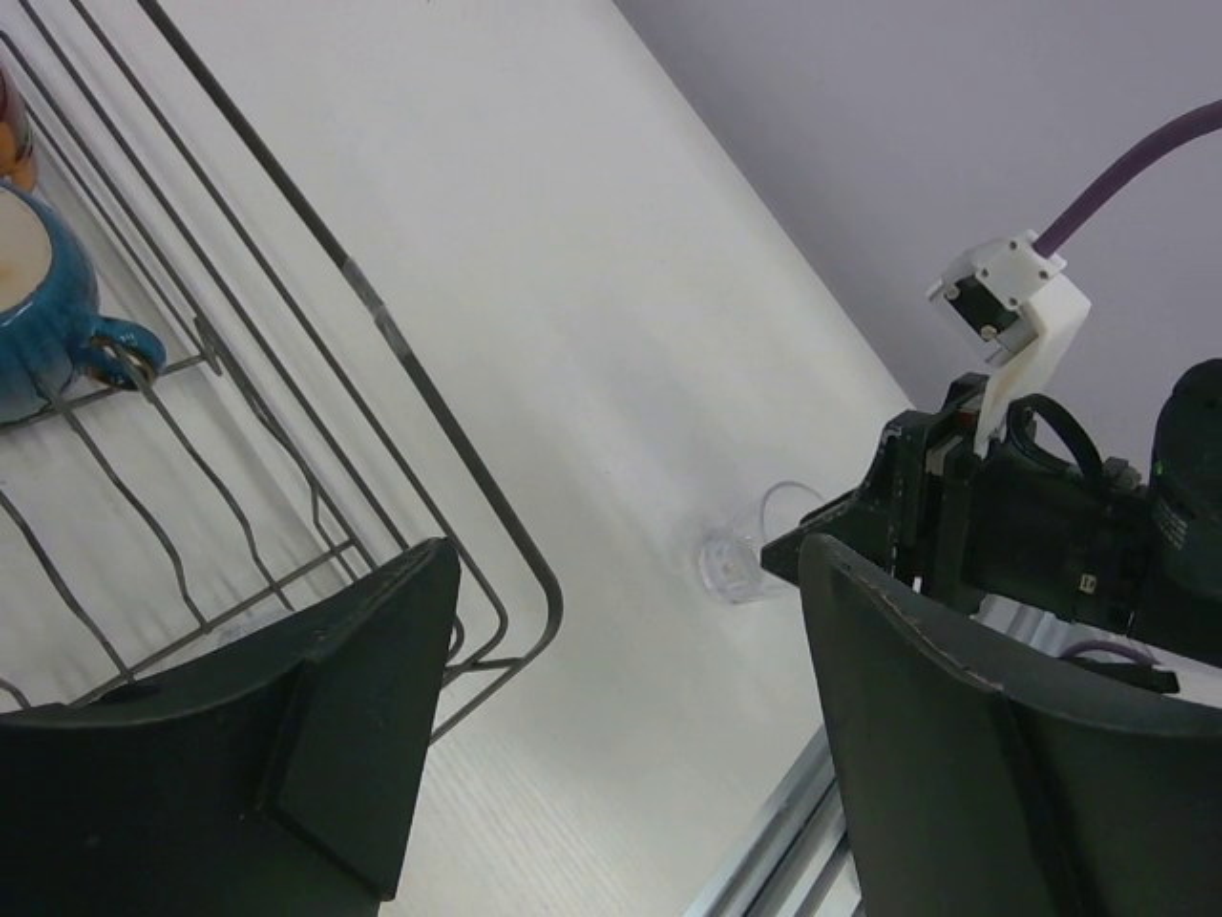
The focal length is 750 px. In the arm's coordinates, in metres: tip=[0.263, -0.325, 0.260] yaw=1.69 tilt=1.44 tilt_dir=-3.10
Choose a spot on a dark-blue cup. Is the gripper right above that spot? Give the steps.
Dark-blue cup: pixel (58, 339)
Where the gripper would land: (358, 746)
Offset right in the picture ≈ -0.146 m
Offset up in the picture ≈ 0.112 m
Picture right, in the arm's axes = (cos(yaw), sin(yaw)) = (cos(1.69), sin(1.69)) = (-0.119, 0.993)
Picture up, in the arm's axes = (-sin(yaw), cos(yaw)) = (-0.993, -0.119)
Move = offset right × picture right + offset up × picture up = -0.146 × (-0.119, 0.993) + 0.112 × (-0.993, -0.119) = (-0.094, -0.158) m
Goal = tip + move = (0.263, -0.325) + (-0.094, -0.158) = (0.169, -0.483) m
Length of the move = √((-0.094)² + (-0.158)²) = 0.184 m
Lined up (within 0.02 m)? 0.184 ≥ 0.02, so no
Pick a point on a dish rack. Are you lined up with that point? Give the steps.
Dish rack: pixel (193, 507)
Where the gripper would land: (358, 746)
Offset right in the picture ≈ -0.092 m
Offset up in the picture ≈ 0.092 m
Picture right, in the arm's axes = (cos(yaw), sin(yaw)) = (cos(1.69), sin(1.69)) = (-0.119, 0.993)
Picture up, in the arm's axes = (-sin(yaw), cos(yaw)) = (-0.993, -0.119)
Move = offset right × picture right + offset up × picture up = -0.092 × (-0.119, 0.993) + 0.092 × (-0.993, -0.119) = (-0.080, -0.102) m
Goal = tip + move = (0.263, -0.325) + (-0.080, -0.102) = (0.183, -0.427) m
Length of the move = √((-0.080)² + (-0.102)²) = 0.130 m
Lined up (within 0.02 m)? 0.130 ≥ 0.02, so no
